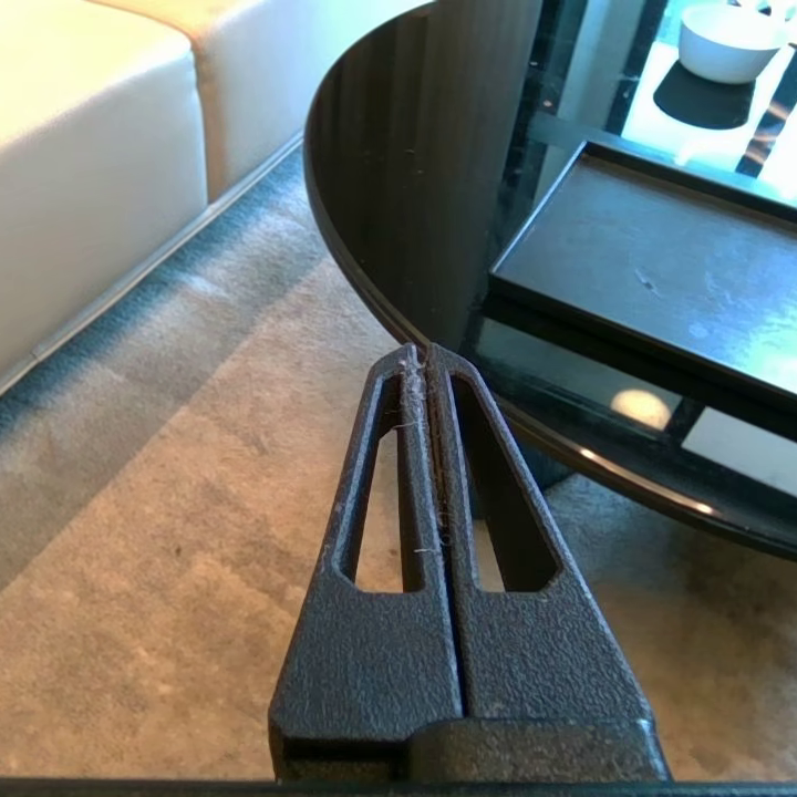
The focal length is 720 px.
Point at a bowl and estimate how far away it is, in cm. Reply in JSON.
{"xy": [730, 37], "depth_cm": 86.9}
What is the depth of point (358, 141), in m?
0.69
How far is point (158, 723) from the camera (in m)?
0.76
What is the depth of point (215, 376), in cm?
110.8
